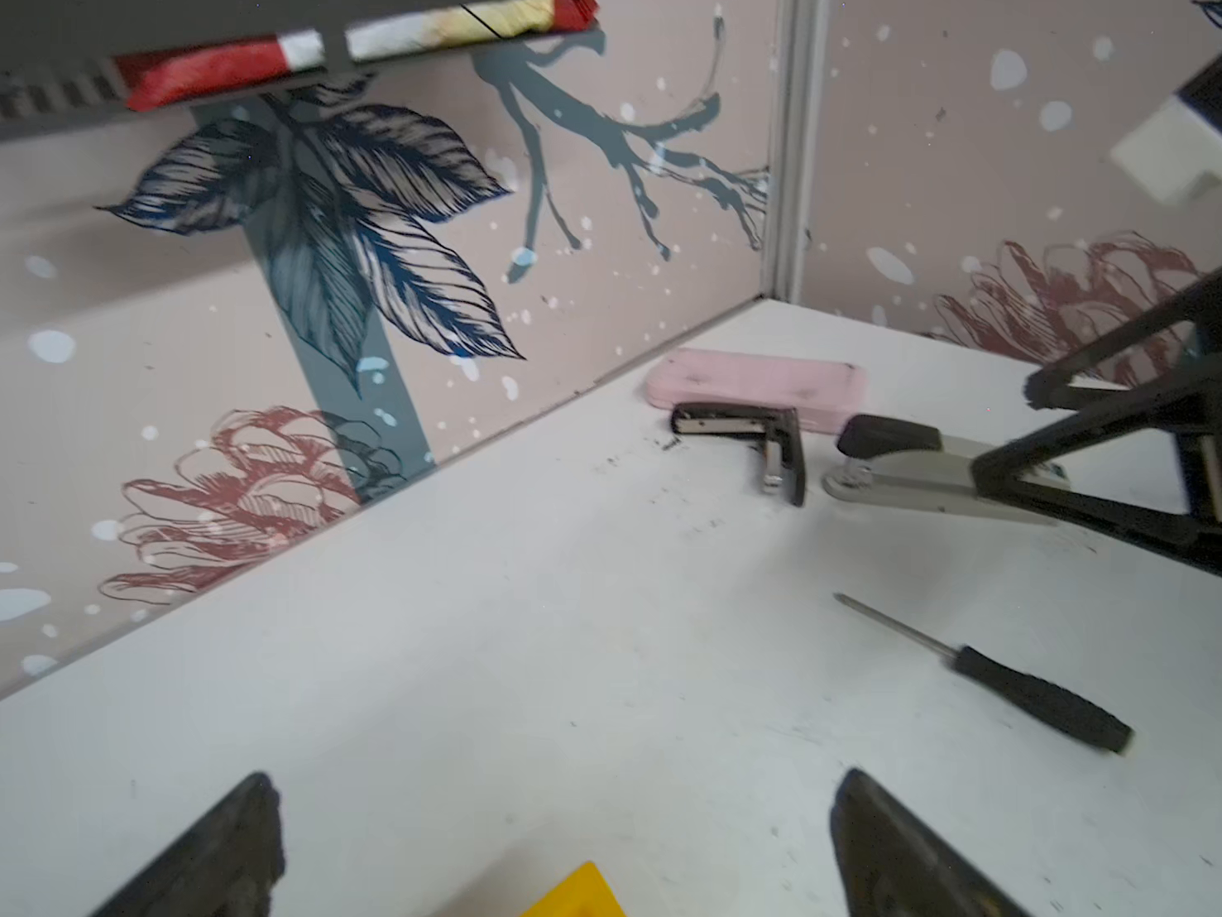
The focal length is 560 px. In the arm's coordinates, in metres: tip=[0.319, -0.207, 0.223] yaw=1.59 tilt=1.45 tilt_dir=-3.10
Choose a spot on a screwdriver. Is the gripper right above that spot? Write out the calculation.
Screwdriver: pixel (1063, 709)
Where the gripper would land: below the picture
Gap right in the picture: about 0.242 m
Gap up in the picture: about 0.124 m
Picture right, in the arm's axes = (cos(yaw), sin(yaw)) = (cos(1.59), sin(1.59)) = (-0.019, 1.000)
Picture up, in the arm's axes = (-sin(yaw), cos(yaw)) = (-1.000, -0.019)
Move = gap right * picture right + gap up * picture up = 0.242 * (-0.019, 1.000) + 0.124 * (-1.000, -0.019) = (-0.129, 0.240) m
Goal = tip + move = (0.319, -0.207) + (-0.129, 0.240) = (0.190, 0.033) m
Length of the move = sqrt((-0.129)^2 + 0.240^2) = 0.272 m
Lined up (within 0.02 m)? 0.272 >= 0.02, so no
